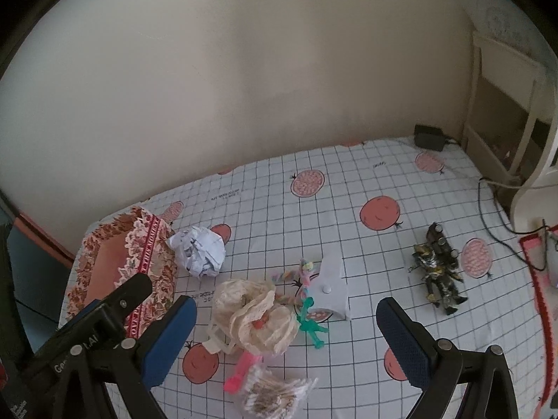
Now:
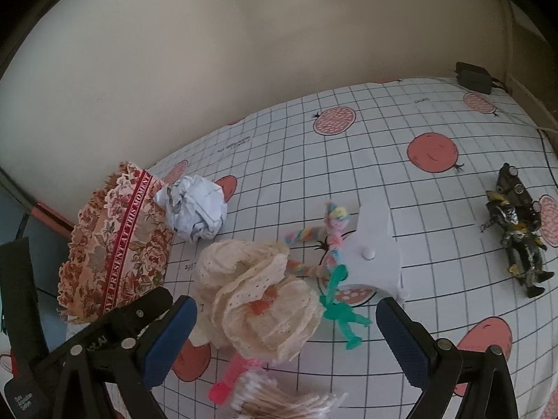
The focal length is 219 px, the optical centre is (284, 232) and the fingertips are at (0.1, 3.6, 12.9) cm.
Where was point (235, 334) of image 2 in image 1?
[246, 341]
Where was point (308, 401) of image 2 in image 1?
[294, 382]
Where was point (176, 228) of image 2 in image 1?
[188, 268]
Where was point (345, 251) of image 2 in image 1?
[312, 288]
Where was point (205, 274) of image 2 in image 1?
[221, 303]
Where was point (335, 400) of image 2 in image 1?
[310, 382]
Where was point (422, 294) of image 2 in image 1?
[362, 314]
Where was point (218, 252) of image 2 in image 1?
[229, 289]
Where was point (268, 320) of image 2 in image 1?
[266, 331]
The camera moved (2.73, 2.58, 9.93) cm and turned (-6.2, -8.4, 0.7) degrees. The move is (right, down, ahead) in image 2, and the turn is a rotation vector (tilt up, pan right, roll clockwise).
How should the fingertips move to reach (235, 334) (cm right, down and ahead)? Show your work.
Match in image 1: (246, 341)
Lens distortion: large, but it mostly cancels out here
Without the rotation = (246, 341) rotated by (6.2, 8.4, -0.7) degrees = (281, 312)
Parallax in x = 281 - 235 = 46 px
Pixels from centre = 281 - 284 = -3 px
Depth = (focal length · move right - pixels from centre · move ahead) / parallax = (219 · 2.73 - (-3) · 9.93) / 46 = (597.87 - (-29.79)) / 46 = 627.66 / 46 = 13.6 cm
Right of the camera ≈ -3.3 cm
Down from the camera ≈ 7.0 cm
Offset = (right, down, depth) - fingertips = (-3.3, 7.0, 13.6) - (0.1, 3.6, 12.9) = (-3.4, 3.4, 0.7) cm
Between the fingers? no
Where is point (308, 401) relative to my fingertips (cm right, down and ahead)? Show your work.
Match in image 1: (294, 382)
Lens distortion: large, but it mostly cancels out here
Without the rotation = (294, 382) rotated by (6.2, 8.4, -0.7) degrees = (327, 351)
Parallax in y = 351 - 401 = -50 px
Pixels from centre = 351 - 232 = 119 px
Depth = (focal length · move down - pixels from centre · move ahead) / parallax = (219 · 2.58 - 119 · 9.93) / (-50) = (565.02 - 1181.67) / (-50) = -616.65 / (-50) = 12.3 cm
Right of the camera ≈ 1.8 cm
Down from the camera ≈ 12.3 cm
Offset = (right, down, depth) - fingertips = (1.8, 12.3, 12.3) - (0.1, 3.6, 12.9) = (1.7, 8.7, -0.6) cm
Between the fingers? no
